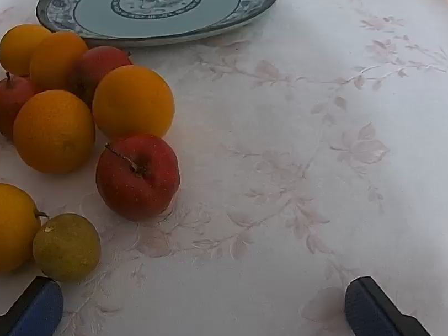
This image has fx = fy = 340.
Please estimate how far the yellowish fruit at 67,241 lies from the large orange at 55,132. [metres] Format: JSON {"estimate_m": 0.04}
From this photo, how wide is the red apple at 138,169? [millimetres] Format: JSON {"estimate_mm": 29}
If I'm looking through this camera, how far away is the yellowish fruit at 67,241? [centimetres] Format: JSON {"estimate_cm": 10}
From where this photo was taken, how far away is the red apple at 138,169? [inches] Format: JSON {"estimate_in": 4}
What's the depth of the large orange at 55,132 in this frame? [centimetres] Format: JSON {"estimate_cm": 12}
